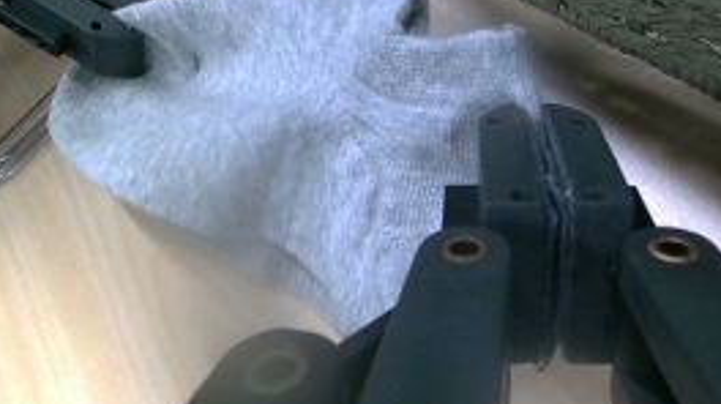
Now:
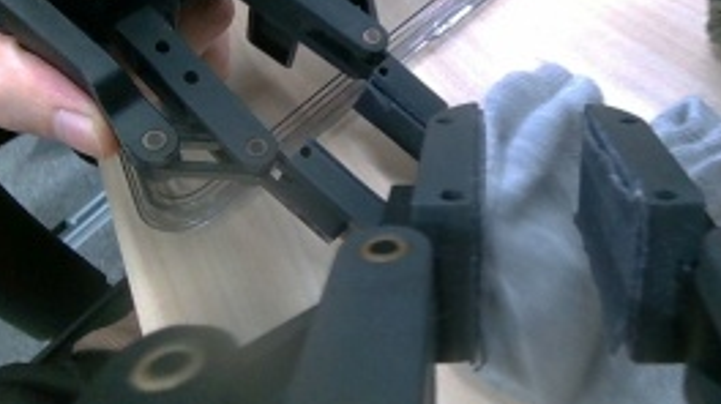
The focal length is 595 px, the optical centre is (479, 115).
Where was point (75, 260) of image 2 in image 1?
out of view
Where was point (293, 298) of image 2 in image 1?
[76, 241]
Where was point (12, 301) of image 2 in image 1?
out of view
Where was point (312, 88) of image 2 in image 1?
hidden
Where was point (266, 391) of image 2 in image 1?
on the gripper
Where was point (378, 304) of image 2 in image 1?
on the gripper
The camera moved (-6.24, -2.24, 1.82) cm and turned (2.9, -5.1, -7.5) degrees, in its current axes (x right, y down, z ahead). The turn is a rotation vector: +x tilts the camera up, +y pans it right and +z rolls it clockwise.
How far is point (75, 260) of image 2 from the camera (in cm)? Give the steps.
In image 1: out of view, so can't triangulate
Depth by eye ~ 44.7 cm
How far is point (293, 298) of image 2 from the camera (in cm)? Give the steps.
In image 1: (76, 241)
Lens distortion: small
Without the rotation = (76, 241) rotated by (-2.9, 5.1, 7.5) degrees = (132, 217)
Parallax in x = 132 - 293 = -161 px
Pixels from centre = 132 - 479 = -347 px
Depth = (focal length * move right - pixels from centre * move ahead) / parallax = (595 * (-6.24) - (-347) * 1.82) / (-161) = (-3712.8 - (-631.54)) / (-161) = -3081.26 / (-161) = 19.1 cm
